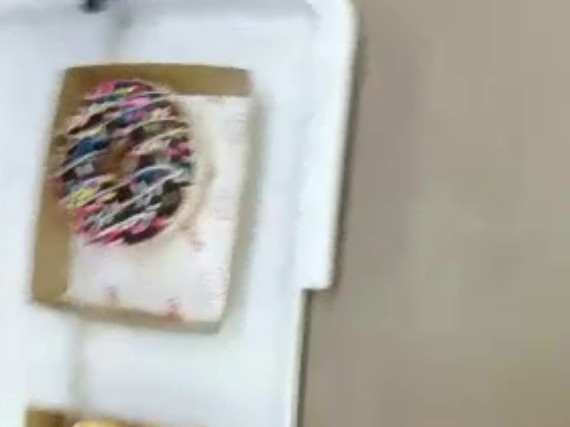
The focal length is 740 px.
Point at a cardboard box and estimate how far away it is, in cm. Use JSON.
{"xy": [169, 281], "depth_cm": 41.2}
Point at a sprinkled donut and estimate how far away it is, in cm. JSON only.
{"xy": [123, 151], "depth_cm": 38.2}
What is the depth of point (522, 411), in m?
0.378
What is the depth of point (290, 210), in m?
0.398
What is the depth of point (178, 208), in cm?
38.7
